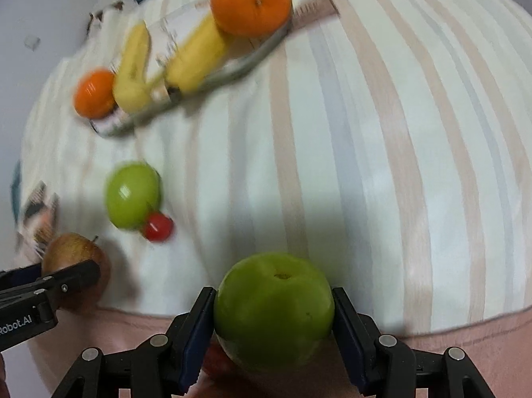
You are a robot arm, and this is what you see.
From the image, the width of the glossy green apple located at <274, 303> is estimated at five centimetres.
